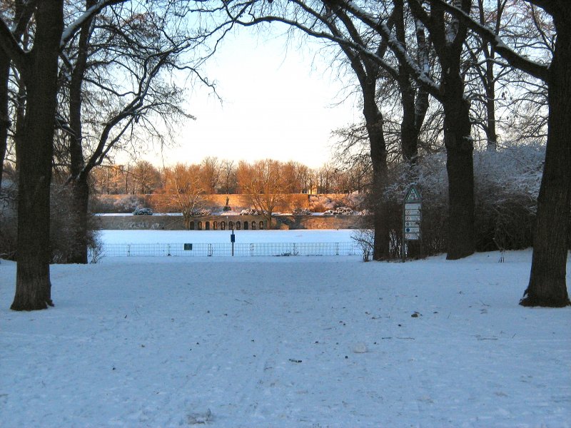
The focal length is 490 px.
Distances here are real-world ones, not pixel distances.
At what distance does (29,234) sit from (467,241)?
463 inches

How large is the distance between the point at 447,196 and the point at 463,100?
382 centimetres

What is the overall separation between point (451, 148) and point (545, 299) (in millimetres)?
7743

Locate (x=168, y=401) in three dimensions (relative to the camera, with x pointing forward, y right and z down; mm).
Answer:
(4324, -1031, 1662)

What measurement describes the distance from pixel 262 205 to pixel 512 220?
6252cm

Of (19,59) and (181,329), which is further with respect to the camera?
(19,59)

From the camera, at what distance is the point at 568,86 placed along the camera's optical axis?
7.43 meters

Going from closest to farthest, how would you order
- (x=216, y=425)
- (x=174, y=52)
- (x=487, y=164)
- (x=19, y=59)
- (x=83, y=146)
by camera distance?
1. (x=216, y=425)
2. (x=19, y=59)
3. (x=174, y=52)
4. (x=487, y=164)
5. (x=83, y=146)

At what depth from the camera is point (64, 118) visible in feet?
60.7

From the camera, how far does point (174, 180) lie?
73.6 m

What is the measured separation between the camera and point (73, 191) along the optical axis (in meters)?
21.6

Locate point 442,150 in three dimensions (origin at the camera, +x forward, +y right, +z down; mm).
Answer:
(20172, 6460, -2634)

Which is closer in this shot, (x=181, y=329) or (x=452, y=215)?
(x=181, y=329)

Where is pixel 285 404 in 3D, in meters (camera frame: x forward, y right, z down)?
(4.27, 0.00, 1.66)

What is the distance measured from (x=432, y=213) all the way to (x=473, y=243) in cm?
303

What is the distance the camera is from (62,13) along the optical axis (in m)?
8.53

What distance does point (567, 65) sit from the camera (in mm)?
7453

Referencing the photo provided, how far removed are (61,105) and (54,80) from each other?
1030cm

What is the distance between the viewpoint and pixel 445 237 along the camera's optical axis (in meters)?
17.7

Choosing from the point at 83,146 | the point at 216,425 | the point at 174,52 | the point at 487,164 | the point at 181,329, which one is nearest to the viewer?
the point at 216,425

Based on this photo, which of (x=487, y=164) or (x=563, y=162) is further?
(x=487, y=164)

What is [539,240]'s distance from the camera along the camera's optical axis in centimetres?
770

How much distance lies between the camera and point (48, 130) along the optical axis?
838cm
